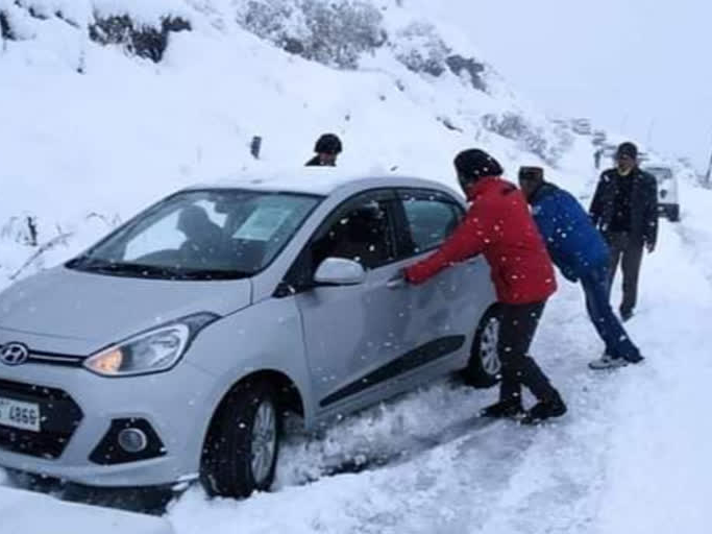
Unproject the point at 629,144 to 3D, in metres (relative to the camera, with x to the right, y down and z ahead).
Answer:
(2.38, -1.07, 8.10)

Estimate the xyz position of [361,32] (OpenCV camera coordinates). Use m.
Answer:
(0.19, -8.73, 34.60)

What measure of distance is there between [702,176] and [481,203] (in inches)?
2418

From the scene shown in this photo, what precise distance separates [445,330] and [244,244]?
5.55 ft

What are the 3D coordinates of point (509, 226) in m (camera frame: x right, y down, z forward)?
(0.92, -0.24, 5.55)

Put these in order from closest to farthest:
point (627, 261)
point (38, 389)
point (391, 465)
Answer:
point (38, 389), point (391, 465), point (627, 261)

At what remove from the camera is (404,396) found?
6.20 meters

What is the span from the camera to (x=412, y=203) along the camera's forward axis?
6013 millimetres

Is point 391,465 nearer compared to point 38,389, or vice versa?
point 38,389

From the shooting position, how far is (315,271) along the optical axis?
4.88m

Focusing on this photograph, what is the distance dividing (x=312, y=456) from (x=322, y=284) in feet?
3.22

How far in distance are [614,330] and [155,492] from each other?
3877mm

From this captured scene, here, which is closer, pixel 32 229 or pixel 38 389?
pixel 38 389

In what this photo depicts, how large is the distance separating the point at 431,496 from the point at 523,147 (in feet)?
119

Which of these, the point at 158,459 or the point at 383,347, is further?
the point at 383,347

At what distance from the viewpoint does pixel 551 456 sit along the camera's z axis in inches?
208

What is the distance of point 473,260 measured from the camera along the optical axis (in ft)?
21.2

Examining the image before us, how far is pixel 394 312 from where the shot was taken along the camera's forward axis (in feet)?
17.9

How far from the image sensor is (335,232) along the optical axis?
519cm

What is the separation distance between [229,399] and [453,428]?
197 cm

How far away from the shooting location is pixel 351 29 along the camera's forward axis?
33.8 metres

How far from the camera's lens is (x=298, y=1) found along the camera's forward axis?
3000 cm

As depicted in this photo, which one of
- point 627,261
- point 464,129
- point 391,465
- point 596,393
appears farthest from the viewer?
point 464,129
